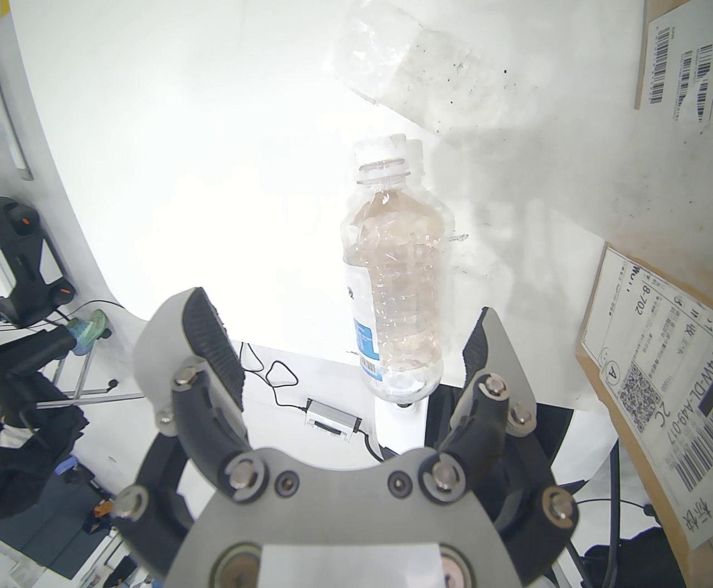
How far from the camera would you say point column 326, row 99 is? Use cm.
17.4 cm

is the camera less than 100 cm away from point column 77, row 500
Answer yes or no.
no

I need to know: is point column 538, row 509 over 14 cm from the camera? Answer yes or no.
no

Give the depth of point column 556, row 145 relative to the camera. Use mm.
150 mm

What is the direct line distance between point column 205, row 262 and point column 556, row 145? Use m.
0.307 m

